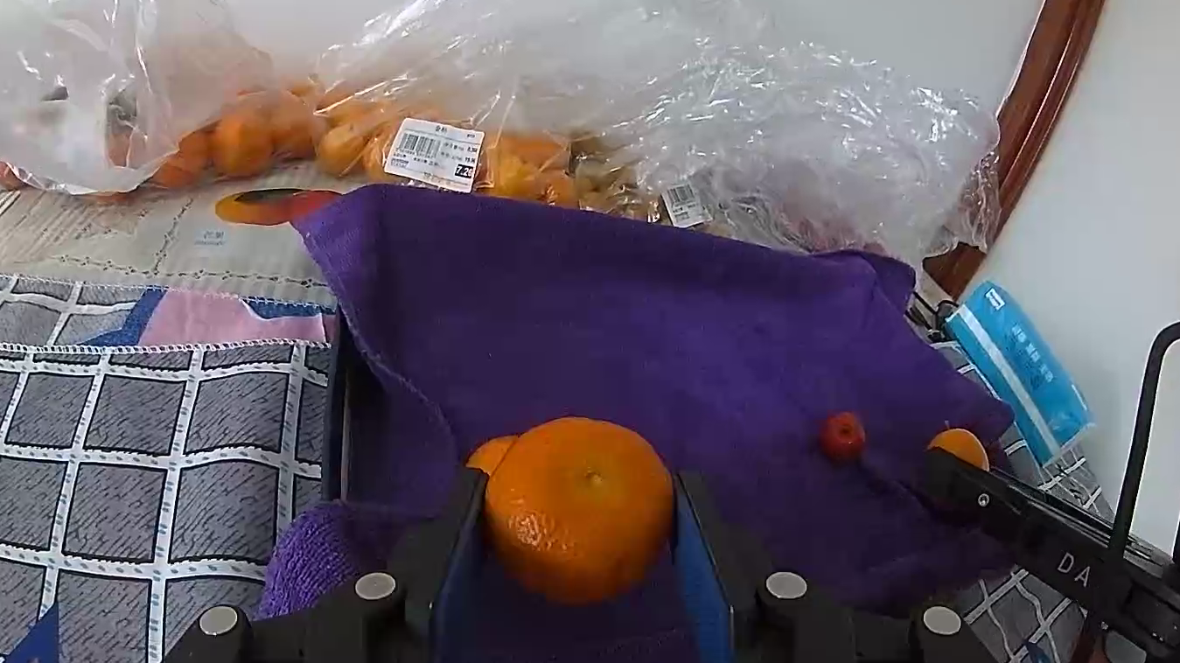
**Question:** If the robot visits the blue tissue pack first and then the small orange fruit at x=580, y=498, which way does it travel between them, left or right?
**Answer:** left

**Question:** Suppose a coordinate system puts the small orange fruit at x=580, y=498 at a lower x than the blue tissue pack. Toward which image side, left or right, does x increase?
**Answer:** right

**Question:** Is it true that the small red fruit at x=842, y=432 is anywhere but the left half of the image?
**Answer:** yes

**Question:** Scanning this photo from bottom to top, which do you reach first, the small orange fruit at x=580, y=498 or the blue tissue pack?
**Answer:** the small orange fruit

